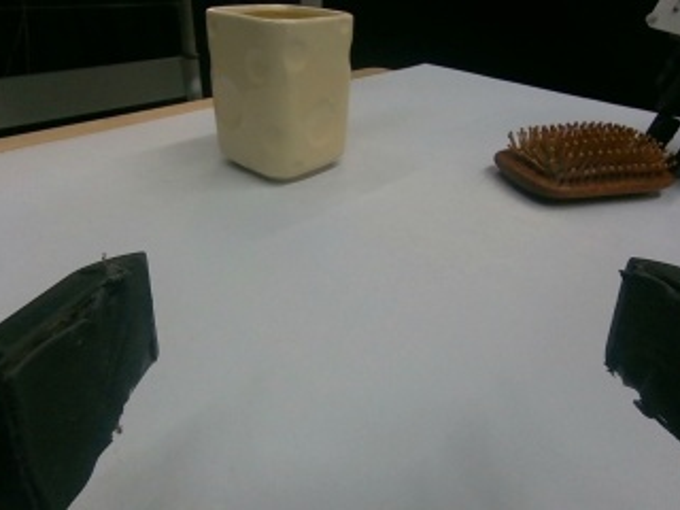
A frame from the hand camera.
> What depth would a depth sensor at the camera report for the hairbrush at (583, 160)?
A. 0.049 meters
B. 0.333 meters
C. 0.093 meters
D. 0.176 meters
B.
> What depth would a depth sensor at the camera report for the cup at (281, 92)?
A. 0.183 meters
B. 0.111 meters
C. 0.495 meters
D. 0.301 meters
D.
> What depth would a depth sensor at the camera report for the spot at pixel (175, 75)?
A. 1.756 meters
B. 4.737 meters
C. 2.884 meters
A.
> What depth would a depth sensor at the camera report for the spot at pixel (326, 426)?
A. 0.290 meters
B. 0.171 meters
B.
